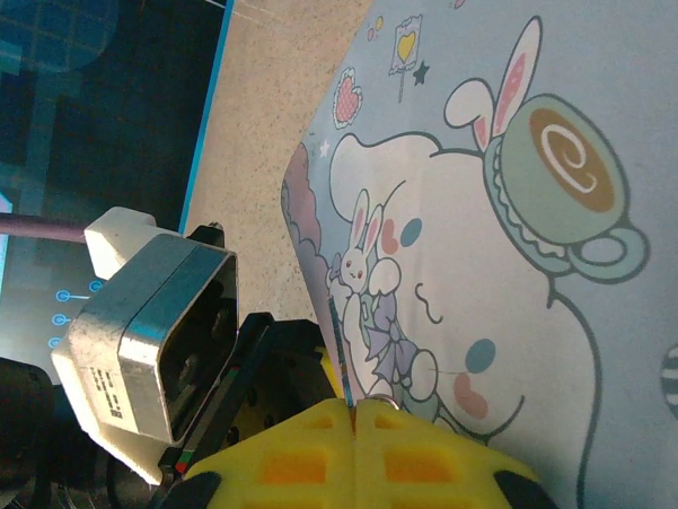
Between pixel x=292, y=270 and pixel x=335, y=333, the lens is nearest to pixel x=335, y=333.
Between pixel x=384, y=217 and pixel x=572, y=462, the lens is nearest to pixel x=572, y=462.
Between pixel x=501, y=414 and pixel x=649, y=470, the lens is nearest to pixel x=649, y=470.
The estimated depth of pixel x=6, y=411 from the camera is 15 centimetres.
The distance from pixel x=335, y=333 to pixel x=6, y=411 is 11 centimetres.
